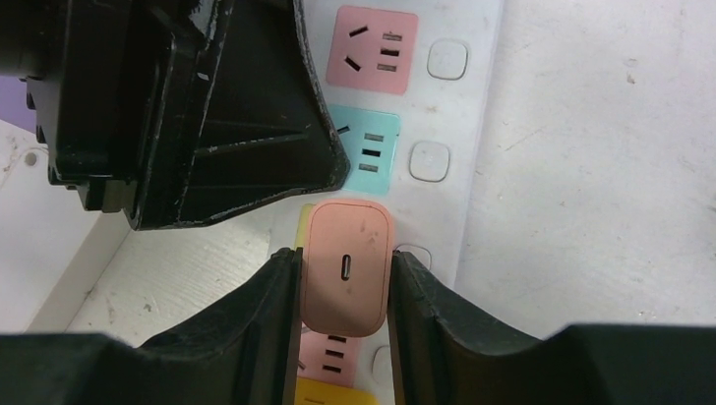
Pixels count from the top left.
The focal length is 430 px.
From where the picture was taken, the spot at (278, 120) is about 13 cm away.
The camera's distance to the spot at (601, 8) comes out to 20 cm.
The vector from the spot at (650, 87) to the spot at (262, 161) has a length of 18 cm.
Seen from the camera, of the spot at (264, 89) and the spot at (650, 87) the further one is the spot at (650, 87).
